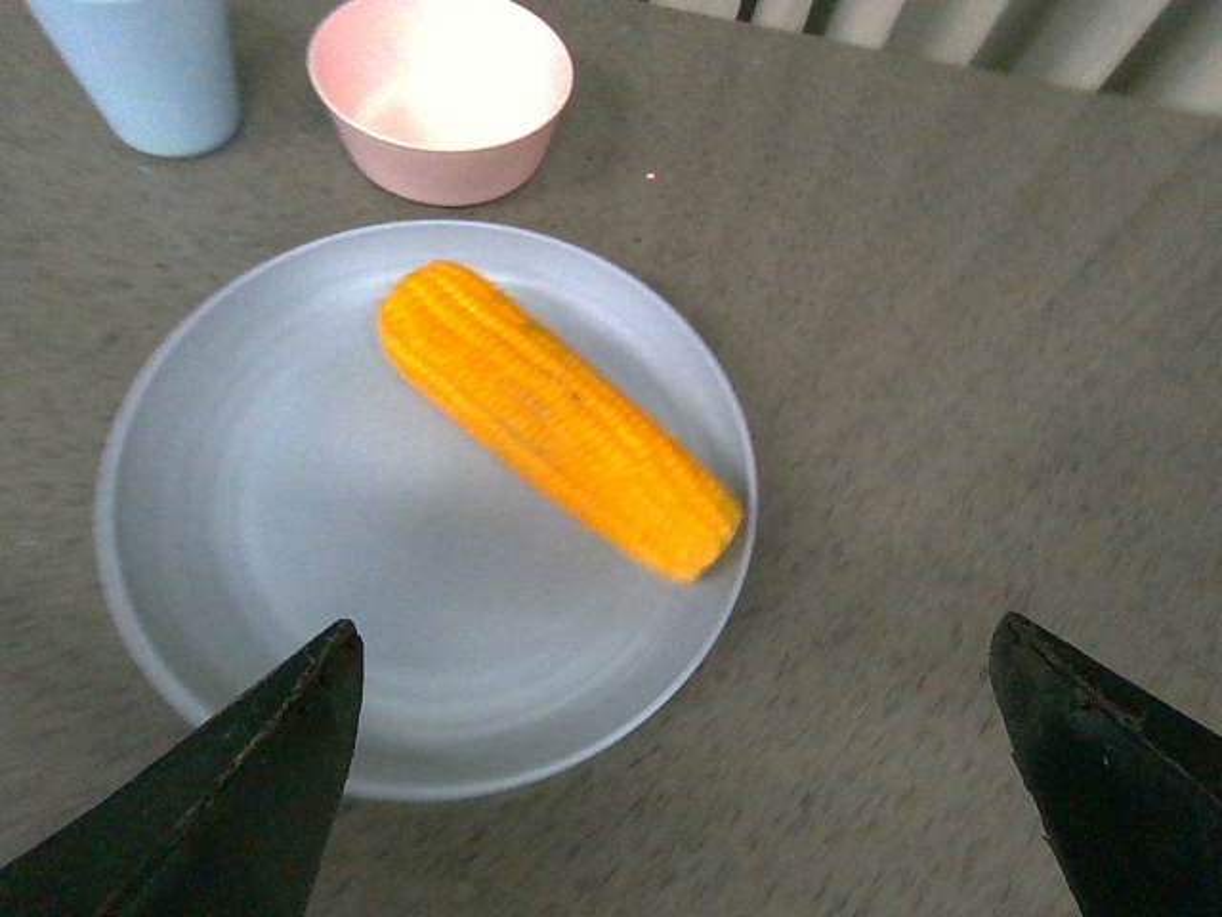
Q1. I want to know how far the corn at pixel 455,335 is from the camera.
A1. Around 27.1 centimetres.

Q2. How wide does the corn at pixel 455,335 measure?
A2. roughly 4.5 centimetres

